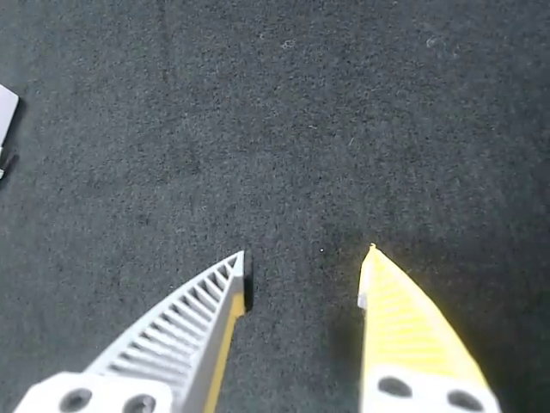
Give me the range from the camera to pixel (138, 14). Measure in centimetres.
24.6 centimetres

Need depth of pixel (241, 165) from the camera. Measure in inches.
7.1 inches

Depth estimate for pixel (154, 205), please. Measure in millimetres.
190 millimetres

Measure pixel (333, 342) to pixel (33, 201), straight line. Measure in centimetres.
18.1 centimetres

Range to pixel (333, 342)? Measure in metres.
0.142 metres

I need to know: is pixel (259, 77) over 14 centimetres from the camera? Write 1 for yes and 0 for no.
1

